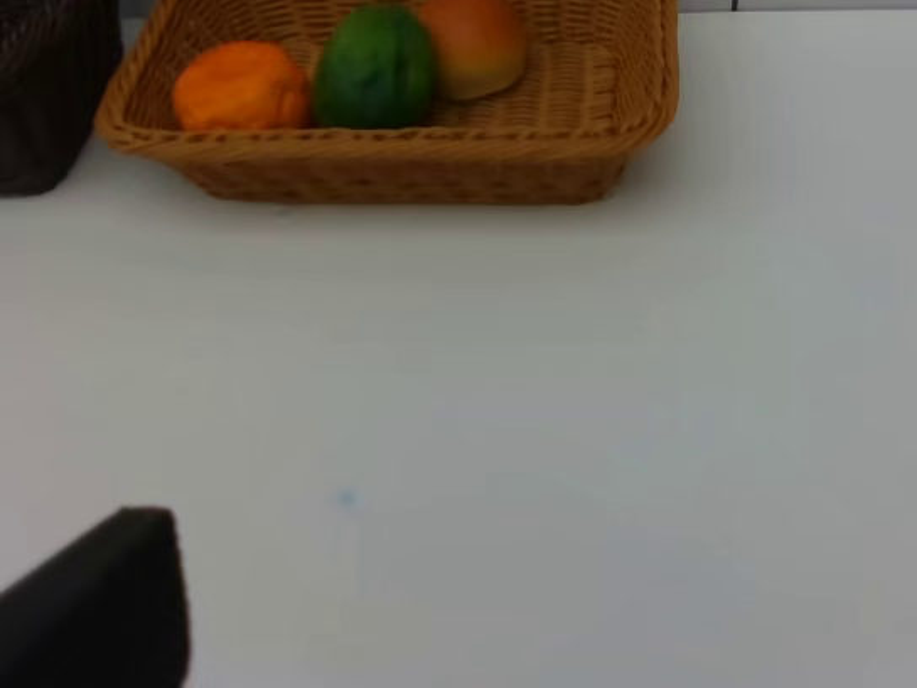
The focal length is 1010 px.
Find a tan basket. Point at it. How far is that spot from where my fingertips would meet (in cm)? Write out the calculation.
Where the fingertips would meet: at (576, 552), depth ≈ 12.0 cm
Tan basket: at (405, 167), depth ≈ 50.8 cm
Ahead = object depth − fingertip depth = 50.8 − 12.0 = 38.8 cm
Right of the fingertips ≈ -7.1 cm
Down from the fingertips ≈ -9.3 cm
Distance = √(ahead² + right² + down²) = √(38.8² + (-7.1)² + (-9.3)²) = 40.5 cm
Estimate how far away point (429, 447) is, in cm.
44.4
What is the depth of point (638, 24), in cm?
58.4
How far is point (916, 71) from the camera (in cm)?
60.0
